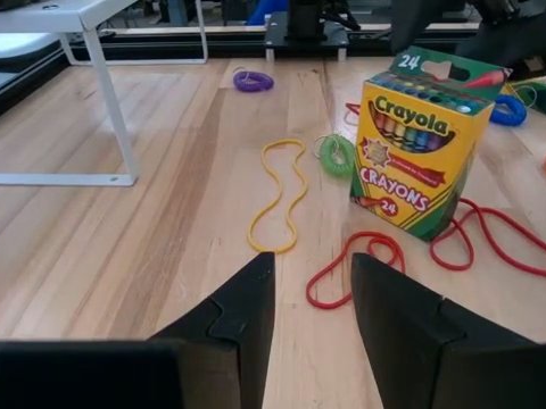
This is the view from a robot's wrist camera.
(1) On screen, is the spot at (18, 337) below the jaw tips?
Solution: Yes.
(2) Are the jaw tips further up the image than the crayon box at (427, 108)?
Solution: No.
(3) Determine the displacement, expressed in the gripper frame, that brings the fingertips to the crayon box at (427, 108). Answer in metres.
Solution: 0.072 meters right, 0.037 meters up and 0.119 meters forward.
